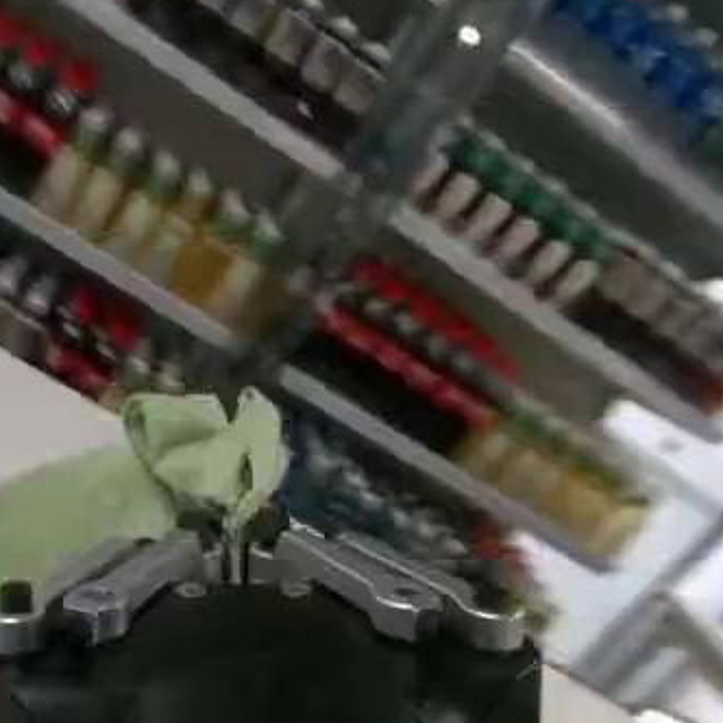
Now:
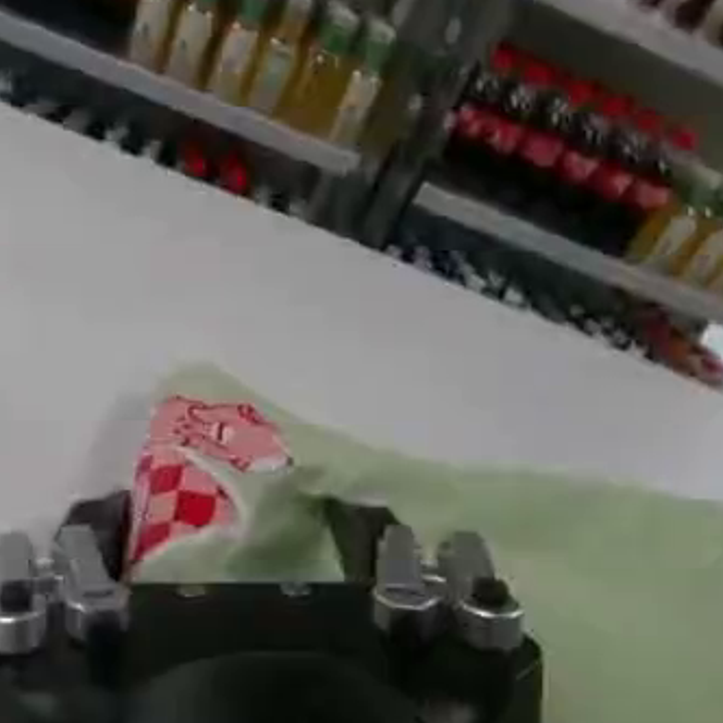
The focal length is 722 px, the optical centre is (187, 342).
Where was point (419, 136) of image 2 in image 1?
[287, 323]
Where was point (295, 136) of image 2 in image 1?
[179, 302]
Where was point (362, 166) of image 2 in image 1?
[234, 341]
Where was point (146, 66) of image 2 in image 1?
[53, 216]
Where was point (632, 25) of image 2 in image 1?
[471, 266]
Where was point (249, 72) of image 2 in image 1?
[146, 240]
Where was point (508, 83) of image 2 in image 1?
[369, 293]
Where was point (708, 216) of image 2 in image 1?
[521, 436]
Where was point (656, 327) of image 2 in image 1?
[474, 523]
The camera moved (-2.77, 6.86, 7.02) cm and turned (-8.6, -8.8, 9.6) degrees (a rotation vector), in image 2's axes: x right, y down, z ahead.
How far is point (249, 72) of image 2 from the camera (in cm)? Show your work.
Same point in image 1: (146, 240)
Lens distortion: small
With the camera's turn undone = (146, 240) rotated by (8.6, 8.8, -9.6) degrees = (231, 126)
Shift in y = 126 - 72 = 54 px
Pixels from centre = 126 - 342 = -216 px
Depth = (focal length · move down - pixels from centre · move ahead) / shift = (722 · 6.86 - (-216) · 7.02) / 54 = (4952.92 - (-1516.32)) / 54 = 6469.24 / 54 = 119.8 cm
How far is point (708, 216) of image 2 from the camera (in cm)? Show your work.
Same point in image 1: (521, 436)
Lens distortion: too large to triangulate
Depth by eye ≈ 124.2 cm
